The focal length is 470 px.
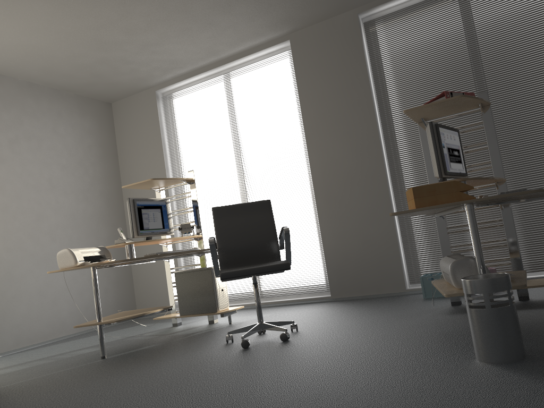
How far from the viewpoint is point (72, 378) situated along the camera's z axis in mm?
3090

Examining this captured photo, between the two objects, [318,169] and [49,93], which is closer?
[318,169]

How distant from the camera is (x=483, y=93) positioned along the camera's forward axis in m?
3.55

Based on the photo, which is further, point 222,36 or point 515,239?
point 222,36

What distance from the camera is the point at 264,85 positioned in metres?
5.50

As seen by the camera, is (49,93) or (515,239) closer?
(515,239)

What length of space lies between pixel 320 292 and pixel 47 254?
308 cm

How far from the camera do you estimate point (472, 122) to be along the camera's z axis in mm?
4443

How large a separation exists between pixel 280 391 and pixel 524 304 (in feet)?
6.79

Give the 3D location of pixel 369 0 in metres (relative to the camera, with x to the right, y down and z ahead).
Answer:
(0.99, -2.08, 4.80)

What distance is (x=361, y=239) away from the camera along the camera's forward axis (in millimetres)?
4865

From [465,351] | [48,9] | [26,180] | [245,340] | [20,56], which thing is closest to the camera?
[465,351]

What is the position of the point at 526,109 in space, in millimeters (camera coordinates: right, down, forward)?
(2284, -847, 4232)

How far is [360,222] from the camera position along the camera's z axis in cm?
487

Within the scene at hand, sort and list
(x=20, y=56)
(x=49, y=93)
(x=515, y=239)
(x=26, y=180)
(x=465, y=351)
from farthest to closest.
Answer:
(x=49, y=93) → (x=26, y=180) → (x=20, y=56) → (x=515, y=239) → (x=465, y=351)

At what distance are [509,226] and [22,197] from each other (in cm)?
480

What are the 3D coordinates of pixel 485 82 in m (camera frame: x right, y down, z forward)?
(1.99, -1.13, 4.39)

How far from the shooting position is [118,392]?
2537 mm

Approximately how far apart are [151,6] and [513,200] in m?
3.46

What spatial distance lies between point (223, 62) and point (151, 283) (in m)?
2.97

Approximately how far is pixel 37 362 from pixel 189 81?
3705mm

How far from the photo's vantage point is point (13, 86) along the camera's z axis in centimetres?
531

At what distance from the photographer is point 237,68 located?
228 inches
